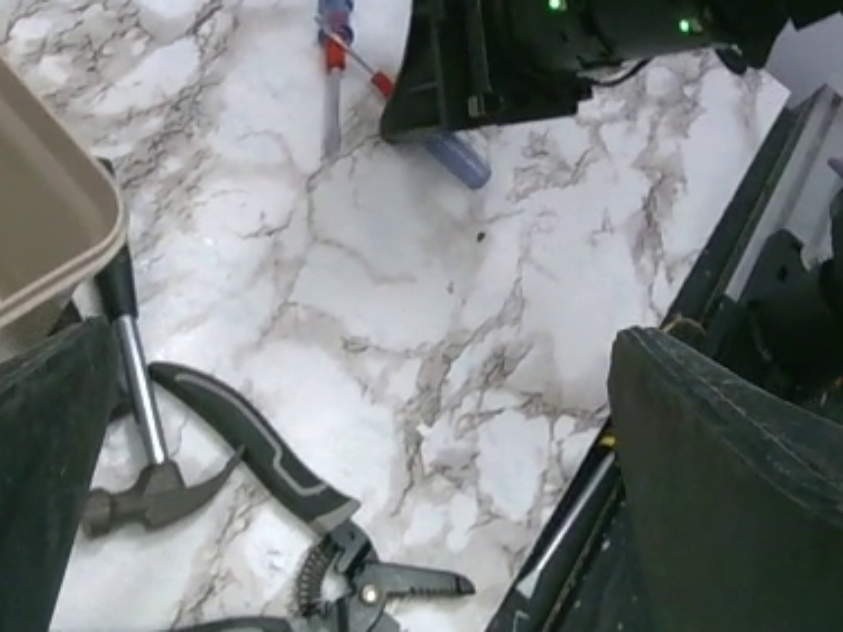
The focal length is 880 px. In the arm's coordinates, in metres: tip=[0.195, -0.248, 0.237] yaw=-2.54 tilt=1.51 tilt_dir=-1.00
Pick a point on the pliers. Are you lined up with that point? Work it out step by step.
Pliers: pixel (330, 626)
Going straight down, the gripper lands at: (126, 624)
Offset right in the picture ≈ 0.076 m
Offset up in the picture ≈ 0.006 m
Picture right, in the arm's axes = (cos(yaw), sin(yaw)) = (cos(-2.54), sin(-2.54)) = (-0.824, -0.566)
Picture up, in the arm's axes = (-sin(yaw), cos(yaw)) = (0.566, -0.824)
Move = offset right × picture right + offset up × picture up = 0.076 × (-0.824, -0.566) + 0.006 × (0.566, -0.824) = (-0.059, -0.048) m
Goal = tip + move = (0.195, -0.248) + (-0.059, -0.048) = (0.136, -0.296) m
Distance to move = √((-0.059)² + (-0.048)²) = 0.076 m
Lined up (within 0.02 m)? 0.076 ≥ 0.02, so no
